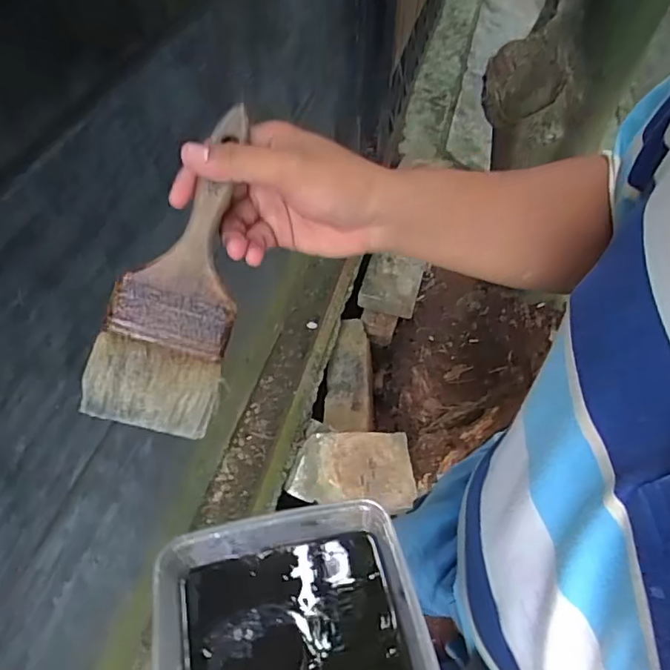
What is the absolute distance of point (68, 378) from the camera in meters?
0.735

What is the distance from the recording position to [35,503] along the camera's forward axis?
73.2 centimetres

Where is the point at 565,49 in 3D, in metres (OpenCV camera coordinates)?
(0.466, -0.576, 1.100)

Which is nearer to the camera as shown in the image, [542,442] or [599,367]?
[599,367]

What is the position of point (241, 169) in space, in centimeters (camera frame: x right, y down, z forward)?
(-5.6, -9.9, 32.7)

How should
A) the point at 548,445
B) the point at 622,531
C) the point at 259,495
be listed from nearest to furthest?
the point at 622,531 < the point at 548,445 < the point at 259,495

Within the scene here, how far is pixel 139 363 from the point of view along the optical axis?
1.057 feet

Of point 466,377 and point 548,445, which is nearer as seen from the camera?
point 548,445

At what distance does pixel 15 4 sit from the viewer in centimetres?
55.6

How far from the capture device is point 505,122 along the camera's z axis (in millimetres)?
1240

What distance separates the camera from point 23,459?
2.248ft

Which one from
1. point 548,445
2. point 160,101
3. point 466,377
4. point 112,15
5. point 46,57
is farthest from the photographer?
point 466,377

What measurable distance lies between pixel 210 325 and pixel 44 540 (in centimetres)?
61.8

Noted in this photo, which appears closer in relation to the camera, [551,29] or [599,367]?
[599,367]

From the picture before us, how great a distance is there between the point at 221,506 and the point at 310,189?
117.9cm

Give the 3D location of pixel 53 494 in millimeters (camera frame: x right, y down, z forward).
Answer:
(-398, 226, 772)

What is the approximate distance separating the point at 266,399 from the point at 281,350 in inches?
7.34

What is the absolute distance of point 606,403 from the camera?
26.5cm

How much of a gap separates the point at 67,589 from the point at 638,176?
0.934m

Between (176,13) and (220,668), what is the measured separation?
86.2cm

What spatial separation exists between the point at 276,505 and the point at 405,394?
21.70 inches

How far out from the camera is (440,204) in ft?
1.220

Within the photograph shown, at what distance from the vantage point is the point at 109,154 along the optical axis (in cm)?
71.5
